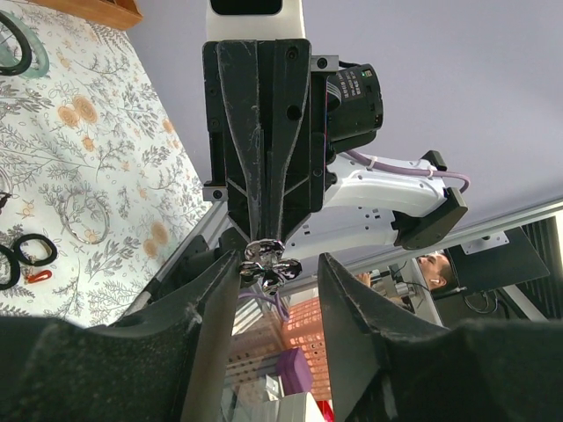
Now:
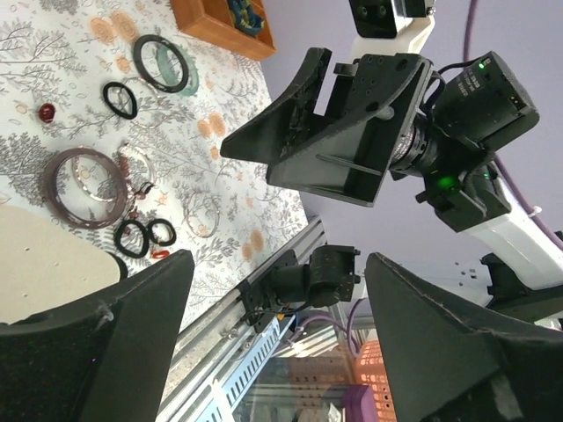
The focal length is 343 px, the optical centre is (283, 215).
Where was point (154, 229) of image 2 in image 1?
[23, 248]
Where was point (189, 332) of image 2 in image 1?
hidden
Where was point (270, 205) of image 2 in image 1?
[167, 192]
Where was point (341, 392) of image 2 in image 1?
[274, 360]
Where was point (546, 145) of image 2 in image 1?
[418, 98]
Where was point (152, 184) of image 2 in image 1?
[8, 193]
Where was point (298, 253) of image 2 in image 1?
[207, 238]
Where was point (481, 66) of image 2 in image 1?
moved
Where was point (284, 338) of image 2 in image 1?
hidden
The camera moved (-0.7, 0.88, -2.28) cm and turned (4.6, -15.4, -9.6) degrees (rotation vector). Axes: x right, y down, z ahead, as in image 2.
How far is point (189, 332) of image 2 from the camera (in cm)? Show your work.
Match in image 1: hidden, so can't triangulate
Estimated depth ~ 40.8 cm
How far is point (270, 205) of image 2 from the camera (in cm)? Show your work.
Match in image 1: (167, 192)
Lens distortion: small
With the camera's turn undone = (167, 192) rotated by (-4.6, 15.4, 9.6) degrees = (266, 210)
Shift in y = 210 - 205 = 5 px, too small to triangulate
Estimated depth ~ 65.8 cm
